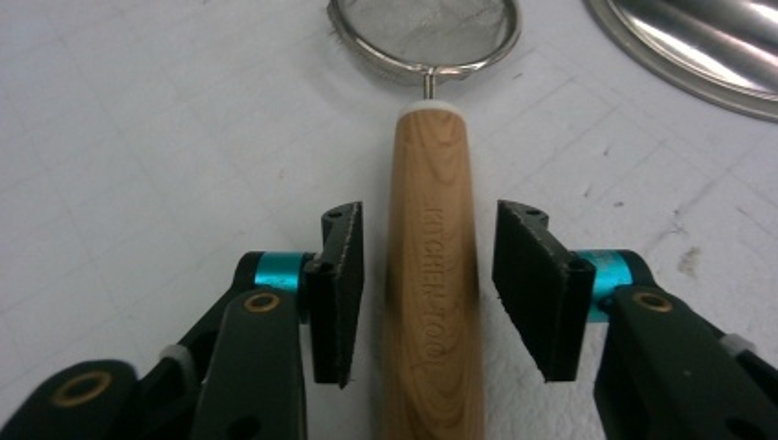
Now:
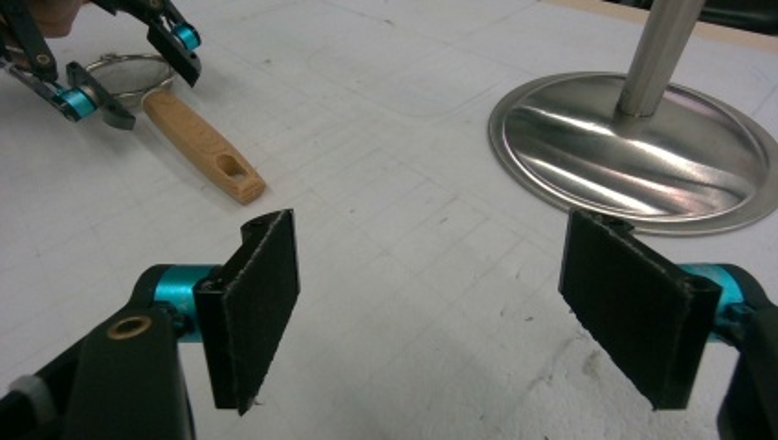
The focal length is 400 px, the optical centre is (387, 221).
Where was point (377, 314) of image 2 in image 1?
hidden
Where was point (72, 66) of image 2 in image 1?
moved
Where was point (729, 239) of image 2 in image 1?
out of view
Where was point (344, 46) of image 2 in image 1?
out of view
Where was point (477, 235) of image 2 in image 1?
[559, 99]
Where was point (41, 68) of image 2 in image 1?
out of view
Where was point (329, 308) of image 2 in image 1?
[376, 168]
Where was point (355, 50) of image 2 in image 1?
out of view
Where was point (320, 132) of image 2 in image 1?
out of view
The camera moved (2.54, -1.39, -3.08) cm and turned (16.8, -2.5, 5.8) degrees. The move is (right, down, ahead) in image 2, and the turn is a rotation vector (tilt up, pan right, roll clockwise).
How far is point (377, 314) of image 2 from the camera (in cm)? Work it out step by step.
In image 1: hidden, so can't triangulate
Estimated depth: about 15.5 cm
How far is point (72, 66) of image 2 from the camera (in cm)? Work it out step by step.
In image 1: it moved, so can't triangulate
Estimated depth: about 22.3 cm
